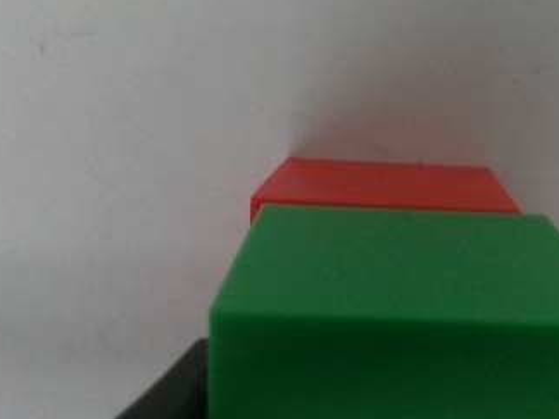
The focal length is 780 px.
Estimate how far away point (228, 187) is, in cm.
19.0
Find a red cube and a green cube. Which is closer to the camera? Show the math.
Red cube: pixel (383, 188), depth ≈ 16.7 cm
Green cube: pixel (421, 373), depth ≈ 10.4 cm
Comparison: 10.4 < 16.7
Answer: green cube
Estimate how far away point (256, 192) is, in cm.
19.0
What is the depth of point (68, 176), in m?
0.191
